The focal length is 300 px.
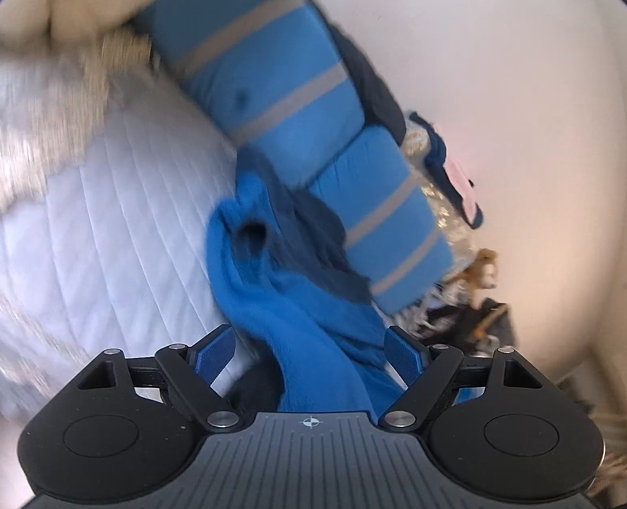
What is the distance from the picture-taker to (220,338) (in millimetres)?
114

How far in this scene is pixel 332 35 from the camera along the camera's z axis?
1.659 feet

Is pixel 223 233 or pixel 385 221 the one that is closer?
pixel 223 233

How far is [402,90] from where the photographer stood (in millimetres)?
826

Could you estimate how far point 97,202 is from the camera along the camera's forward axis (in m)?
0.214

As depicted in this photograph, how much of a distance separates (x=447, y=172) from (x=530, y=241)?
84.0 centimetres

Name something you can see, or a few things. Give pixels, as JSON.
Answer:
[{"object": "crumpled blue garment", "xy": [310, 316]}]

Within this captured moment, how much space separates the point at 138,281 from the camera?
0.733 feet

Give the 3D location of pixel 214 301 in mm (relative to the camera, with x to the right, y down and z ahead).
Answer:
(-104, 49, 298)

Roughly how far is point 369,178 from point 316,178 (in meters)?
0.127

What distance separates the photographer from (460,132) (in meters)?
0.912

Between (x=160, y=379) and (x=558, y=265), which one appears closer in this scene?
(x=160, y=379)

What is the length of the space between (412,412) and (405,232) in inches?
29.84

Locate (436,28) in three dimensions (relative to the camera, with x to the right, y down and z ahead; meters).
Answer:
(0.394, -0.728, 0.687)

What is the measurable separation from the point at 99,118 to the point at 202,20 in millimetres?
293

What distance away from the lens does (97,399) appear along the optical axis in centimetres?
5.5

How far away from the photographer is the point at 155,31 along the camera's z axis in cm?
35.0

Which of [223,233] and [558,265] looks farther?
[558,265]
